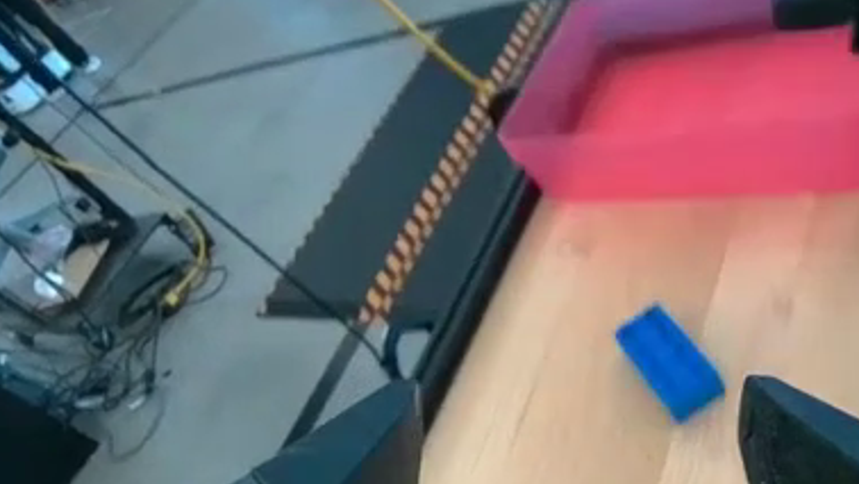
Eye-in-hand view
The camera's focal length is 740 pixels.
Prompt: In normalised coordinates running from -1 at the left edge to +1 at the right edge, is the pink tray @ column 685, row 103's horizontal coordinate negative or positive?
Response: positive

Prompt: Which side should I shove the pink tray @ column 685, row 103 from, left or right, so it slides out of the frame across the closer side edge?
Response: left

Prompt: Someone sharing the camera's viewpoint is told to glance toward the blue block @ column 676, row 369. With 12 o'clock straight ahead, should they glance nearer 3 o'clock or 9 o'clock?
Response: 3 o'clock

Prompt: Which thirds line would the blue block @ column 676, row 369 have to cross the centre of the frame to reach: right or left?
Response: left

